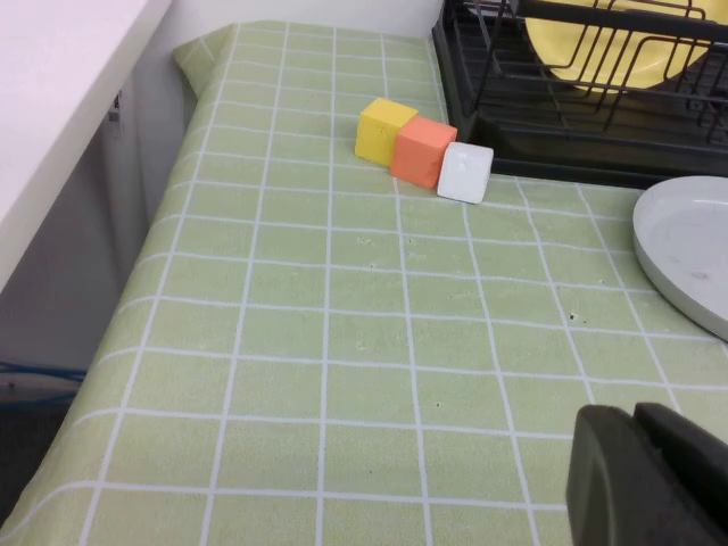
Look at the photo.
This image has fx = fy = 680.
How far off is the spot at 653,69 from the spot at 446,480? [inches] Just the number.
18.5

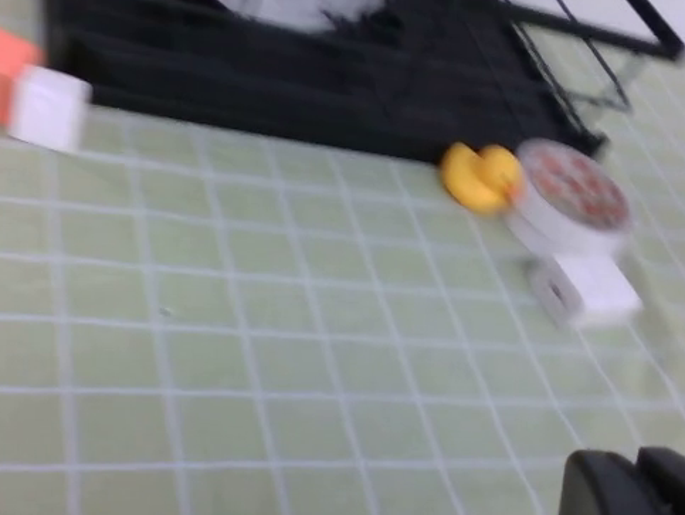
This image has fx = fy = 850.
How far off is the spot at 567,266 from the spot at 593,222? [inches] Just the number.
2.8

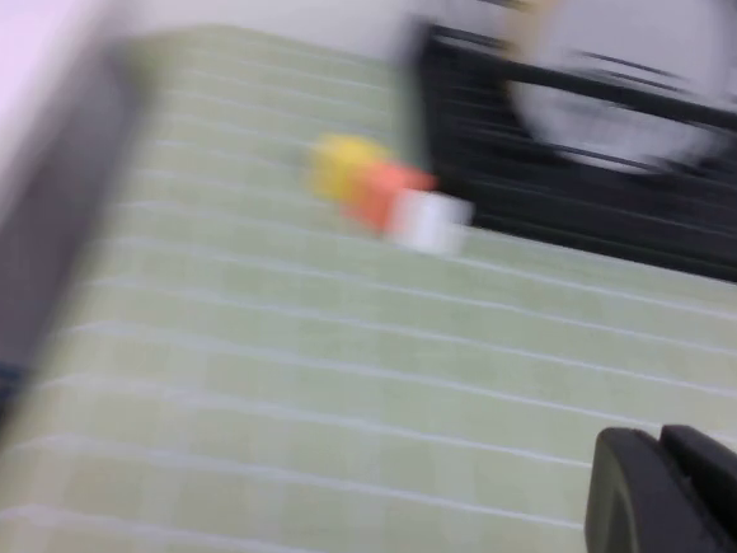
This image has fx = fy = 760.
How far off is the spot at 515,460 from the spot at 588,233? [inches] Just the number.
9.1

